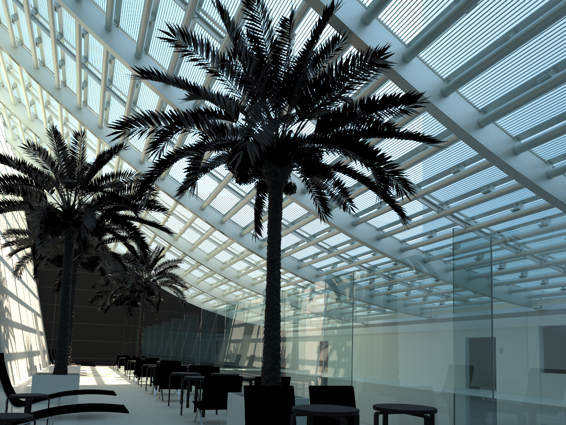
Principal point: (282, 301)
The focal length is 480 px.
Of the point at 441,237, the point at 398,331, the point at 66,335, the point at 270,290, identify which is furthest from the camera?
the point at 441,237

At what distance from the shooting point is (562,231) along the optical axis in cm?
438

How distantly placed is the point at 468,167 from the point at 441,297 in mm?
5868

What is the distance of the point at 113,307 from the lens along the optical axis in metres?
35.6

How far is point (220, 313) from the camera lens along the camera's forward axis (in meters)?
15.2

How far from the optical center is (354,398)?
6.81 metres

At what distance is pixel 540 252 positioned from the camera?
458 centimetres

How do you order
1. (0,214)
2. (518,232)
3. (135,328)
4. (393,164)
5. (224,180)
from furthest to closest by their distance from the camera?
(135,328) → (0,214) → (224,180) → (393,164) → (518,232)

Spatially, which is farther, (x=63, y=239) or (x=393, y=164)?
(x=63, y=239)

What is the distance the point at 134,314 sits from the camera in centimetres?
3616

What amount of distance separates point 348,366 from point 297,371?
209 centimetres

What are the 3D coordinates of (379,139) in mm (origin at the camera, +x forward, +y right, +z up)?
(10689, 2139, 3614)

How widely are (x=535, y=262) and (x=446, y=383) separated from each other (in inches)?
69.1

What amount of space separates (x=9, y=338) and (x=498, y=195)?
15.8 meters

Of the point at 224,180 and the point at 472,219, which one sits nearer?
the point at 472,219

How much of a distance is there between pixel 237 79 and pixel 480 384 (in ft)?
18.1

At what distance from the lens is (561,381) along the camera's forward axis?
4285 mm

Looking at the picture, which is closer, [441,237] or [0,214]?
[441,237]

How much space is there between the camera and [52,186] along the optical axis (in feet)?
36.9

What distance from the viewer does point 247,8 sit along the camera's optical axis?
6.89 m

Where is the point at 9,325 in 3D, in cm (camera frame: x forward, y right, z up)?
(1694, -963, -80)

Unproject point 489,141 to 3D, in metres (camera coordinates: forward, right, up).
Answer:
(9.17, 3.94, 3.05)

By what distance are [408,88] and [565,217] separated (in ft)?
17.3
